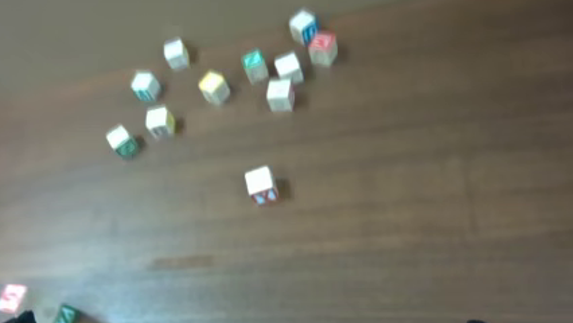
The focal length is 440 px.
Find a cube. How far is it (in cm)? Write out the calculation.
Position in the image: (303, 20)
Opposite edges: (294, 40), (311, 12)
Size in pixels = sqrt((311 - 294)^2 + (40 - 12)^2) = 33 px
True size ≈ 4.7 cm
Depth = focal length * true size / size in pixels = 440 * 4.7 / 33 = 62.7 cm
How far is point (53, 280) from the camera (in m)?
0.582
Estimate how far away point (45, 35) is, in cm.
72.1
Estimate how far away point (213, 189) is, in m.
0.577
